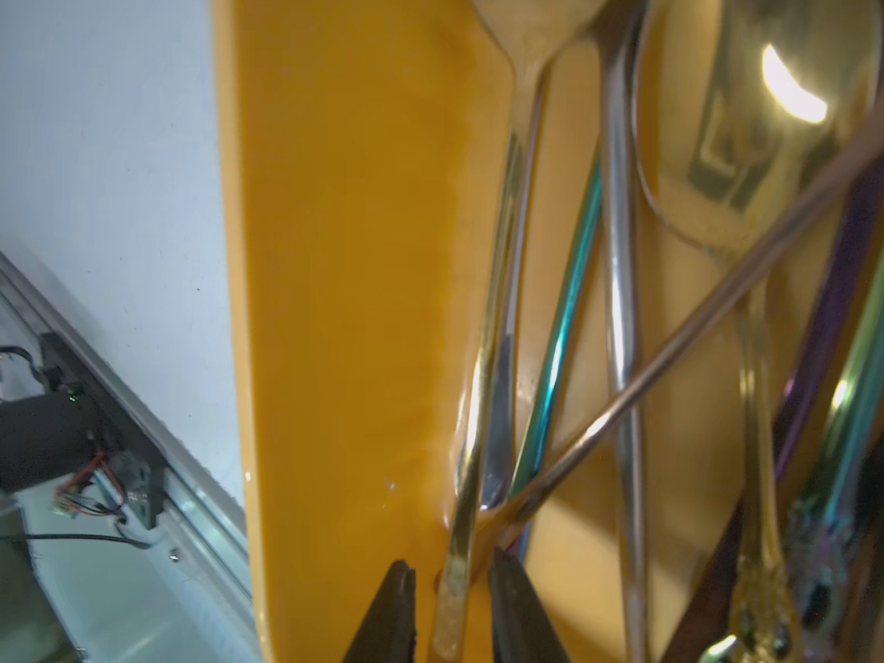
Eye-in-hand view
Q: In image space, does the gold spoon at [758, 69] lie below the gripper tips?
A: no
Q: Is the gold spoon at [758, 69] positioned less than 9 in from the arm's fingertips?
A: yes
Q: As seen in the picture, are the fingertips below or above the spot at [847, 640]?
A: above
